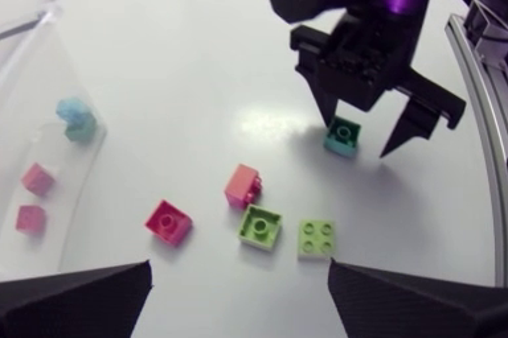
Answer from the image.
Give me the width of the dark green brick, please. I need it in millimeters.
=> about 33 millimeters
